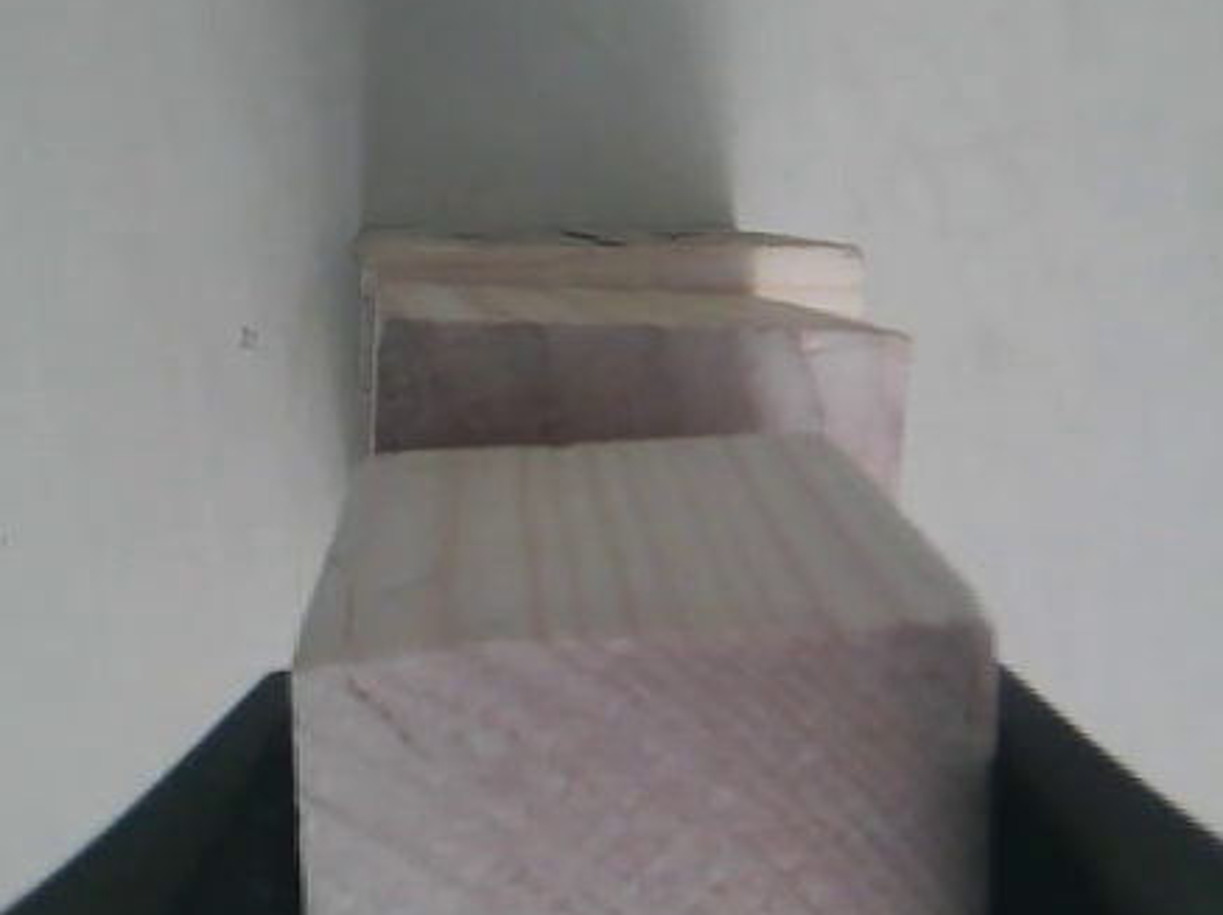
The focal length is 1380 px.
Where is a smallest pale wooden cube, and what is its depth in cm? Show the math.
Position in the image: (645, 706)
Edges: (300, 770), (983, 770)
Apparent size = 983 - 300 = 683 px
Real size ≈ 4.8 cm
Distance = focal length · real size / apparent size = 1380 · 4.8 / 683 = 9.7 cm
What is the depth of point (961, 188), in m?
0.303
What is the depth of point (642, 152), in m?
0.291
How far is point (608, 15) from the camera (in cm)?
28.5
